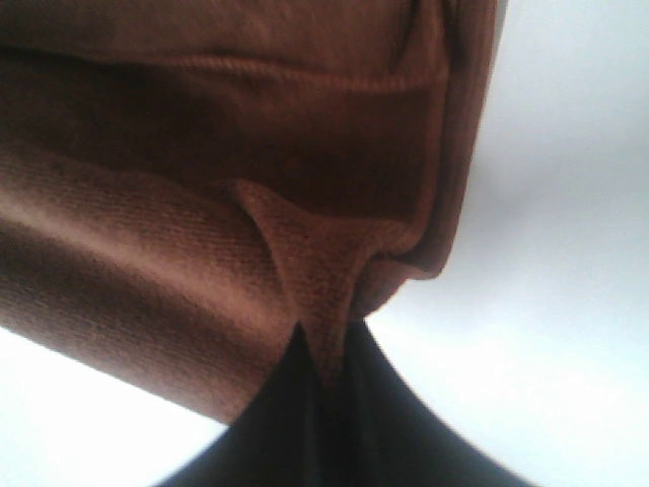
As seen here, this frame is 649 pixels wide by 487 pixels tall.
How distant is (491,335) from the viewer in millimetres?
157

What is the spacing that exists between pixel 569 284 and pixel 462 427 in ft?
0.216

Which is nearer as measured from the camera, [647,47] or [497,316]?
[647,47]

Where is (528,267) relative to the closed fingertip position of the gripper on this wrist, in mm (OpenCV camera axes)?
(57, -20, 23)

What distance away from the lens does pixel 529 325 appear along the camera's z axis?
15.0cm

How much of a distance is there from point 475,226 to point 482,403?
0.062m

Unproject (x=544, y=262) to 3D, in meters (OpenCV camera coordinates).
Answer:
(0.061, 0.010, 0.141)

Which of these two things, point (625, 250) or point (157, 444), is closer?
point (625, 250)

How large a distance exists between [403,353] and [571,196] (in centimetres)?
7.5

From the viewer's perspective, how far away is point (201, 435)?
9.27 inches

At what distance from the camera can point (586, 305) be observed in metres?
0.141

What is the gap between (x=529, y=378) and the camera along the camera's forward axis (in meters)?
0.157

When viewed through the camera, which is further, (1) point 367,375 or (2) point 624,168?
(2) point 624,168

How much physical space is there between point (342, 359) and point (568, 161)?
0.256ft

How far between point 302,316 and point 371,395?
0.092ft

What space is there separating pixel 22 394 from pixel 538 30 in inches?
12.11

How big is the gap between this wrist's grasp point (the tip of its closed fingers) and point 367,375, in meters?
0.032

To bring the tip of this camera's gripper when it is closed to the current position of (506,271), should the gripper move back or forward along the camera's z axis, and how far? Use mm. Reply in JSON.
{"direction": "forward", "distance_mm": 27}

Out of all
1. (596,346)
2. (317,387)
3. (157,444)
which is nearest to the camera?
(317,387)

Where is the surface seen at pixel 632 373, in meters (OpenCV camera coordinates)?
(0.086, 0.041, 0.143)

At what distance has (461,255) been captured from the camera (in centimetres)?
15.0

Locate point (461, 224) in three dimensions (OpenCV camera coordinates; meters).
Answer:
(0.040, 0.000, 0.146)

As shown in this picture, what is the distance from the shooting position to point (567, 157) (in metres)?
0.129

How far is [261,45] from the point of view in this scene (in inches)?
5.89

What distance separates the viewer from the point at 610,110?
0.394 feet

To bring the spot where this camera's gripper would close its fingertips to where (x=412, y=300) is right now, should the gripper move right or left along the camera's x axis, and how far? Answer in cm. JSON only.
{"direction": "right", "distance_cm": 2.8}

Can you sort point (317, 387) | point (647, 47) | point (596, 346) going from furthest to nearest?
point (596, 346)
point (647, 47)
point (317, 387)
